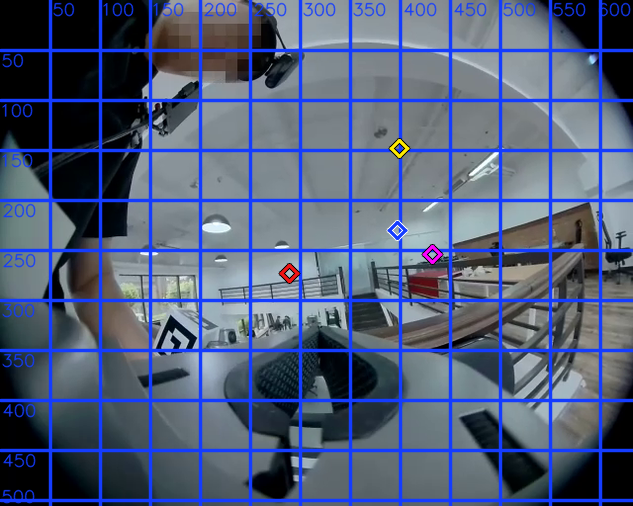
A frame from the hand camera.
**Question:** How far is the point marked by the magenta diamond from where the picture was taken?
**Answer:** ~18.7 ft.

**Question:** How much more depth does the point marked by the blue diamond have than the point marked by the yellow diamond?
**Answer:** ~10.9 ft.

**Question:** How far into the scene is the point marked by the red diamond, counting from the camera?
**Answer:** ~21.6 ft.

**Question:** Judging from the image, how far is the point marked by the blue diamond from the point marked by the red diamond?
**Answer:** ~16.8 ft.

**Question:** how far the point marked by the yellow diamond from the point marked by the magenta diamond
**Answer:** ~16.6 ft.

